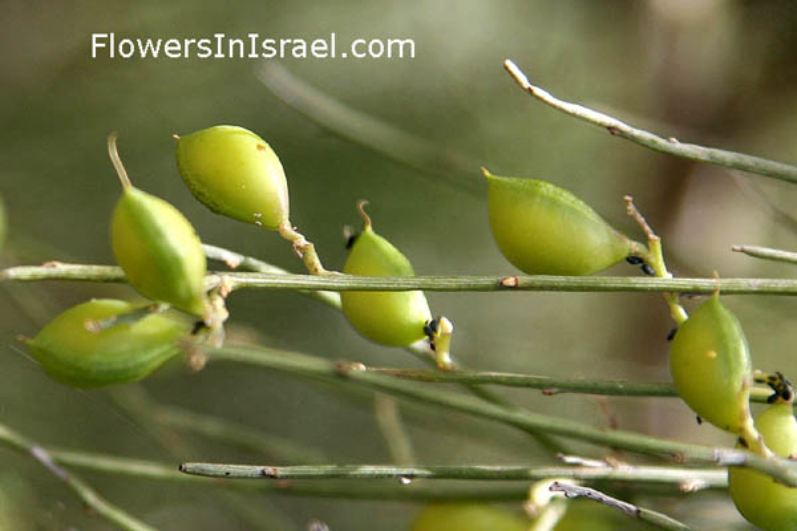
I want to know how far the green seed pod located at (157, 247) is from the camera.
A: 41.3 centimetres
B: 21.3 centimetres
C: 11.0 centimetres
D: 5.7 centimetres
C

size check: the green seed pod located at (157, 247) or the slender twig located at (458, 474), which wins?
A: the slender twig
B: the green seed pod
A

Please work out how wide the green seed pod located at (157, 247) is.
0.7 centimetres

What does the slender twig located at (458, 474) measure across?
0.1 centimetres

